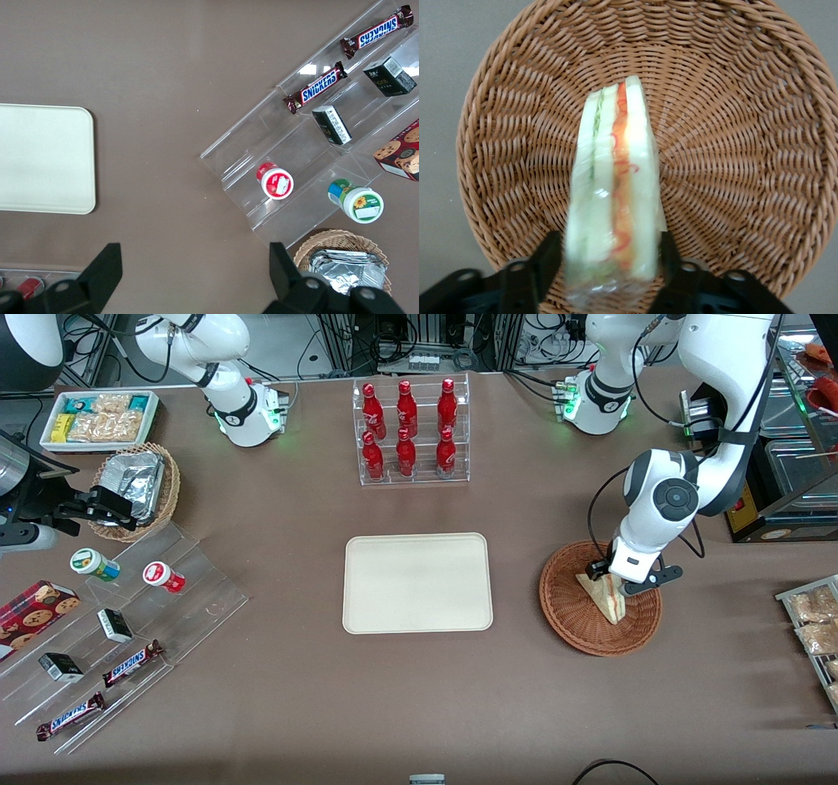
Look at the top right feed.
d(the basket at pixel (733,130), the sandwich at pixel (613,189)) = 129 millimeters
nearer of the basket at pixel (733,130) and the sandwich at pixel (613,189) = The sandwich
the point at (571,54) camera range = 217 millimeters
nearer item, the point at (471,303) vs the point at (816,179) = The point at (471,303)
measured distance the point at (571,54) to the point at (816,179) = 218 millimeters
